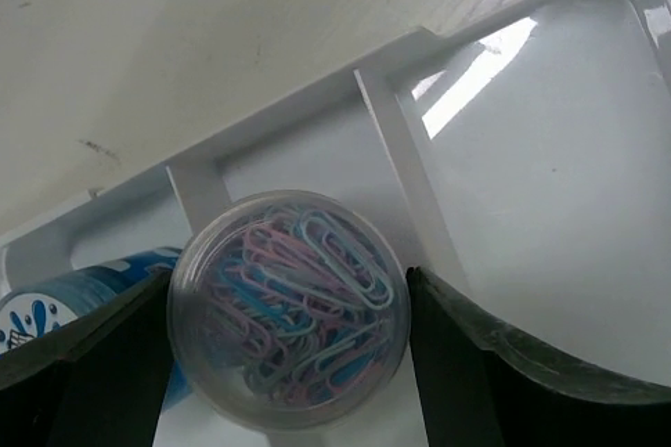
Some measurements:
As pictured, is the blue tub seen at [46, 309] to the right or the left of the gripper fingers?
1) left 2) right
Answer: 1)
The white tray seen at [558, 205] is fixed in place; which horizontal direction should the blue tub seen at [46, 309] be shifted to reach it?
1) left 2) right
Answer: 2)
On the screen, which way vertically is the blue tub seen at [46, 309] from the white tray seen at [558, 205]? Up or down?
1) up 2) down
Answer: 2)
